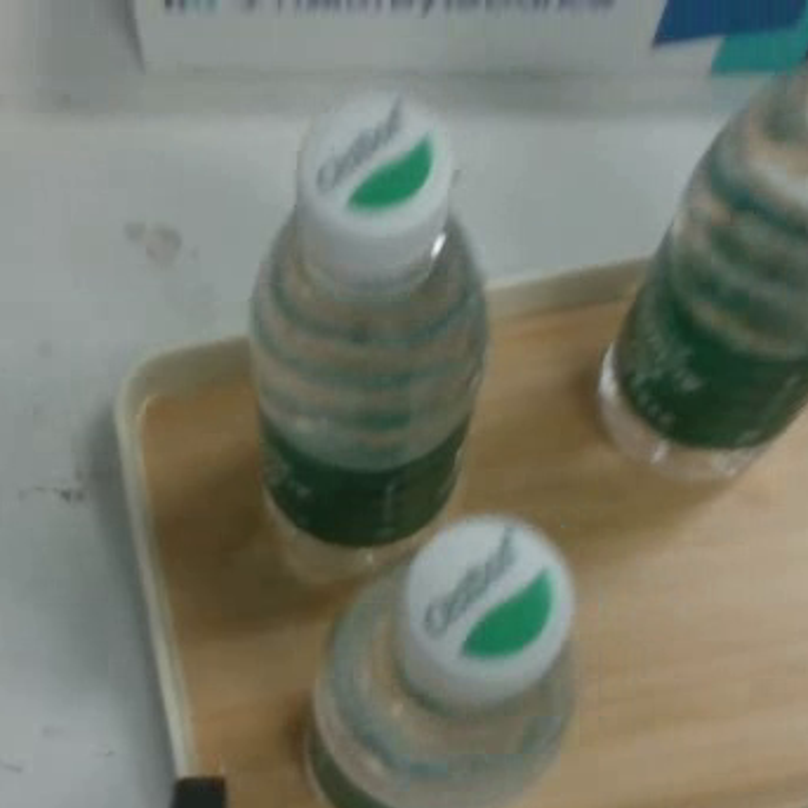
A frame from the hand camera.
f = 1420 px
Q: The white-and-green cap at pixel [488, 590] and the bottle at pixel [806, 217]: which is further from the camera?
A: the bottle
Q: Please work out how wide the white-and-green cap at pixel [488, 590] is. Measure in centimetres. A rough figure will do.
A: approximately 3 cm
